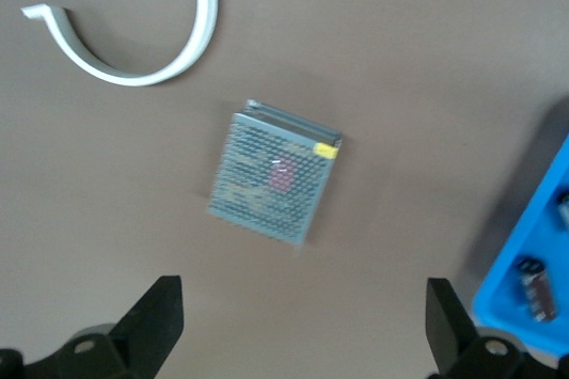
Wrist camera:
Which vertical direction in the image should the gripper move in to avoid contact with the white curved bracket?
A. down
B. up
A

Moving the electrolytic capacitor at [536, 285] horizontally to reach the white curved bracket: right or left?
A. left
B. right
A

Which vertical direction in the frame gets the electrolytic capacitor over to the white curved bracket?
A. up
B. down
A

Is the gripper's fingertip position past the electrolytic capacitor after moving 50 centimetres forward?
A. Yes
B. No
A

